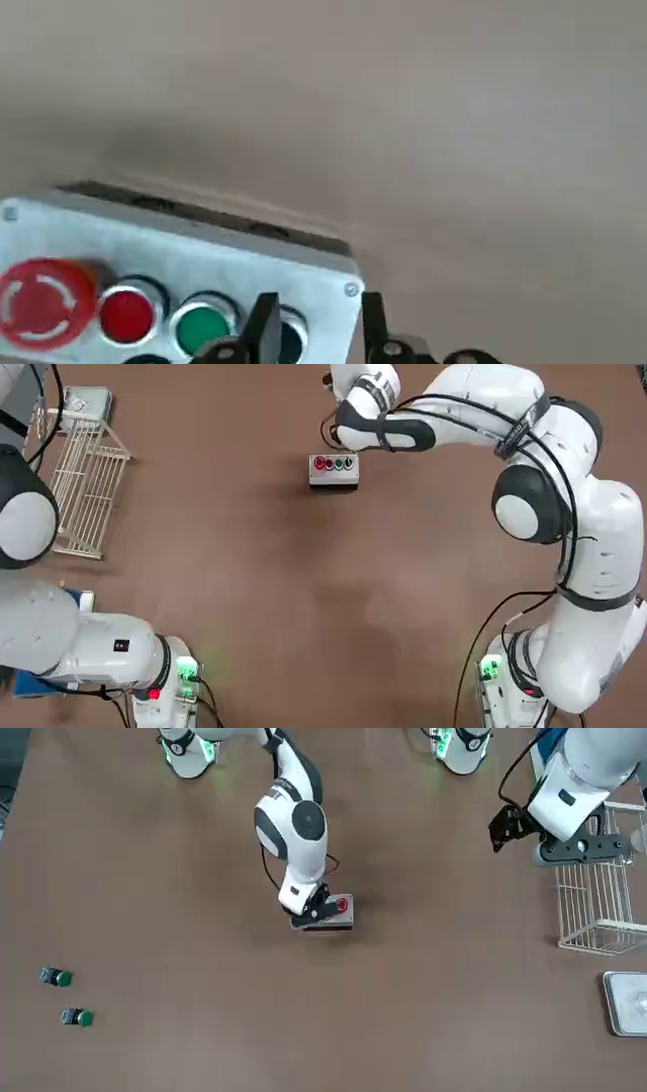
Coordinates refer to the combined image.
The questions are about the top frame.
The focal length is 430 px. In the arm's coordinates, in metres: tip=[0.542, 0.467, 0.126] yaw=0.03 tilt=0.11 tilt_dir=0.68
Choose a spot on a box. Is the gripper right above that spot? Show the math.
Box: at (247, 281)
Where the gripper would land: (320, 272)
Offset right in the picture ≈ -0.033 m
Offset up in the picture ≈ -0.003 m
Picture right, in the arm's axes = (cos(yaw), sin(yaw)) = (cos(0.03), sin(0.03)) = (1.000, 0.030)
Picture up, in the arm's axes = (-sin(yaw), cos(yaw)) = (-0.030, 1.000)
Move = offset right × picture right + offset up × picture up = -0.033 × (1.000, 0.030) + (-0.003) × (-0.030, 1.000) = (-0.033, -0.004) m
Goal = tip + move = (0.542, 0.467) + (-0.033, -0.004) = (0.509, 0.463) m
Length of the move = √((-0.033)² + (-0.004)²) = 0.033 m
Lined up (within 0.02 m)? 0.033 ≥ 0.02, so no
